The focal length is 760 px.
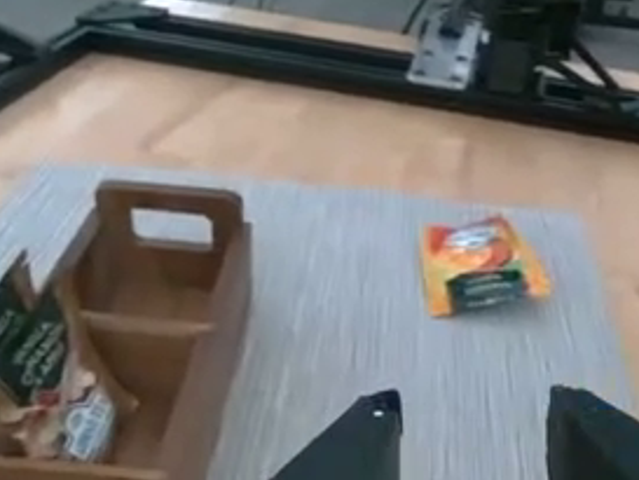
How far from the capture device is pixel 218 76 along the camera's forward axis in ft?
2.18

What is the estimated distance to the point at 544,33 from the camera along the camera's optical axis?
2.030ft

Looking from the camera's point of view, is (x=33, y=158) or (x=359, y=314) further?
(x=33, y=158)

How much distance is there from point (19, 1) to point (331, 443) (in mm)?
3635

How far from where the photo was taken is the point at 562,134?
2.011 feet

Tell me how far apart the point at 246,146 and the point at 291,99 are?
94 millimetres

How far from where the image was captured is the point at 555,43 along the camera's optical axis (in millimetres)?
626

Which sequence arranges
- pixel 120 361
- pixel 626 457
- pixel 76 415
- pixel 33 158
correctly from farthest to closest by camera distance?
pixel 33 158
pixel 120 361
pixel 76 415
pixel 626 457

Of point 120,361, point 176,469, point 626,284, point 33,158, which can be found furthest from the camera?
point 33,158

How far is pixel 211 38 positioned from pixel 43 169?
25.3cm

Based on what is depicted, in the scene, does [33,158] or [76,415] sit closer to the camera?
[76,415]

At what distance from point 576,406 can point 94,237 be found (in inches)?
11.52

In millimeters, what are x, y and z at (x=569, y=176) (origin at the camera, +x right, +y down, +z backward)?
(186, -47, -550)

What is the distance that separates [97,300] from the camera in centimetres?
35.2

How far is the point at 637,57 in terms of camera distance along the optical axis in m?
3.33

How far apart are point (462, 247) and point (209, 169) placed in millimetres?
186

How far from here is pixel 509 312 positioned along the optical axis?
1.346 ft

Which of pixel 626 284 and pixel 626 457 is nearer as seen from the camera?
pixel 626 457

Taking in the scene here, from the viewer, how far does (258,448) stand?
0.32 metres

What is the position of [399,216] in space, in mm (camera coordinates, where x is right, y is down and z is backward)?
(52, -15, -489)

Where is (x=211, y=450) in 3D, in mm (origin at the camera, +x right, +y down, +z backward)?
(-43, 86, -311)

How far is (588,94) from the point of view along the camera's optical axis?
2.048 feet

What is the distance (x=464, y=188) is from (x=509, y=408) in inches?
8.40
